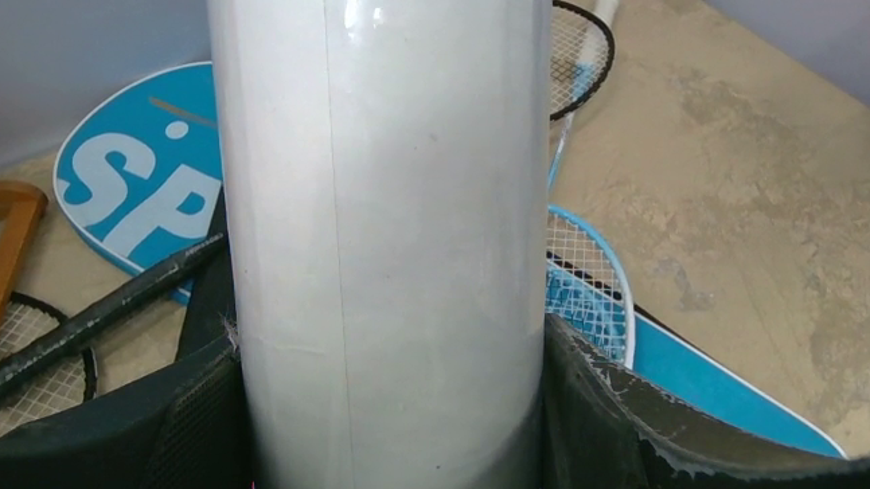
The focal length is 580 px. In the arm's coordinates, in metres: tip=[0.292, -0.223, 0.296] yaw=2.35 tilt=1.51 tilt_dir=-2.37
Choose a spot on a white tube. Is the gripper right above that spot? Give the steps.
White tube: pixel (379, 0)
Where the gripper would land: (415, 326)
Offset right in the image: about -0.004 m
Offset up in the image: about 0.001 m
Image right, in the arm's axes = (cos(yaw), sin(yaw)) = (cos(2.35), sin(2.35)) = (-0.703, 0.711)
Image up, in the arm's axes = (-sin(yaw), cos(yaw)) = (-0.711, -0.703)
Move = offset right * image right + offset up * image up = -0.004 * (-0.703, 0.711) + 0.001 * (-0.711, -0.703) = (0.002, -0.004) m
New position = tip + move = (0.292, -0.223) + (0.002, -0.004) = (0.294, -0.227) m
Length of the move = sqrt(0.002^2 + (-0.004)^2) = 0.004 m
Lined up (within 0.02 m)? 0.004 < 0.02, so yes
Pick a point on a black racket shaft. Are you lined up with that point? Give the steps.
Black racket shaft: pixel (62, 343)
Where the gripper would land: (415, 326)
Offset right in the image: about -0.257 m
Offset up in the image: about 0.117 m (measured parallel to the ground, though from here the point appears below the landing spot)
Image right, in the arm's axes = (cos(yaw), sin(yaw)) = (cos(2.35), sin(2.35)) = (-0.703, 0.711)
Image up, in the arm's axes = (-sin(yaw), cos(yaw)) = (-0.711, -0.703)
Move = offset right * image right + offset up * image up = -0.257 * (-0.703, 0.711) + 0.117 * (-0.711, -0.703) = (0.097, -0.265) m
New position = tip + move = (0.292, -0.223) + (0.097, -0.265) = (0.389, -0.488) m
Length of the move = sqrt(0.097^2 + (-0.265)^2) = 0.282 m
Lined up (within 0.02 m)? 0.282 >= 0.02, so no
